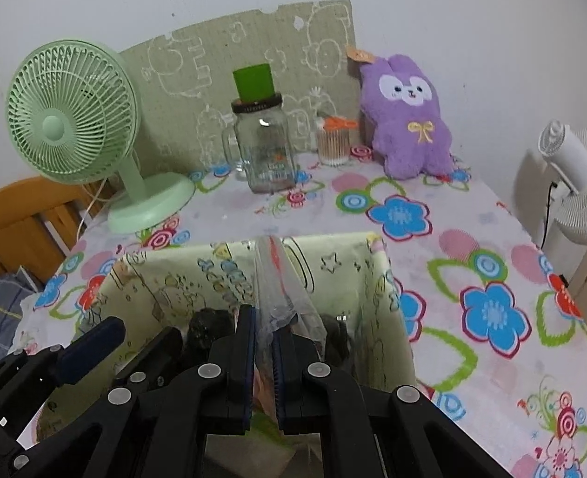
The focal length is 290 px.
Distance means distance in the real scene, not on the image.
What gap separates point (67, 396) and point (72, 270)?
32.1 cm

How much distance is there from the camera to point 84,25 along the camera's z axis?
317 mm

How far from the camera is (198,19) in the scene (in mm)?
363

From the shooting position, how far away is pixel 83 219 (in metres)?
0.587

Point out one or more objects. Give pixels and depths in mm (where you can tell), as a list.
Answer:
- yellow cartoon-print storage box (380, 296): 151 mm
- clear plastic bag (280, 286)
- white fan (584, 187)
- purple plush bunny (408, 118): 376 mm

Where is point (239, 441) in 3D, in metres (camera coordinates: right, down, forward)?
(-0.029, 0.122, 0.139)

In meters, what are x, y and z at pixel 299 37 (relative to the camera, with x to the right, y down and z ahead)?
(0.021, -0.342, 0.401)

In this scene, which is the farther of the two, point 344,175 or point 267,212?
point 344,175

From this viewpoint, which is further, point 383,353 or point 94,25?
point 94,25

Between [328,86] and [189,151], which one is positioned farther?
[189,151]

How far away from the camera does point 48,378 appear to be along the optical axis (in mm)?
88

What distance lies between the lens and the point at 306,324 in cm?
13.0

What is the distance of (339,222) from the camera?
13.75 inches

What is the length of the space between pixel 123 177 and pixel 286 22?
0.382 m

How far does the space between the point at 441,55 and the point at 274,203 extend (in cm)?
43.6

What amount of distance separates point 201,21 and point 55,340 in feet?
1.752

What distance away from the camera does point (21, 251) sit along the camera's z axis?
1.982 feet

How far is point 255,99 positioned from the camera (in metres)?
0.348
